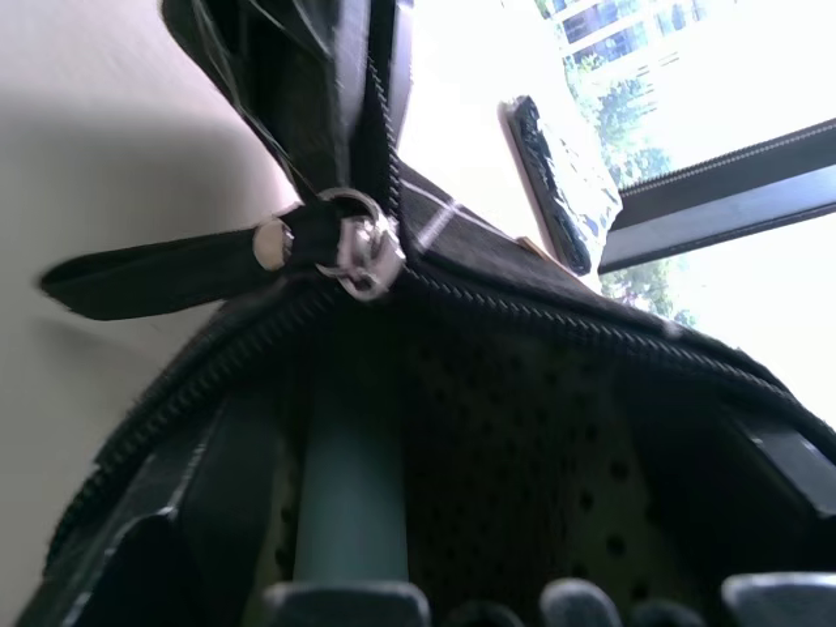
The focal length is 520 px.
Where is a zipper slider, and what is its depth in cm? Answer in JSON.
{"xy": [370, 254], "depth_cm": 7.1}
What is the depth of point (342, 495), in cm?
6.8
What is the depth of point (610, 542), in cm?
7.5
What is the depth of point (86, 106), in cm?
12.7
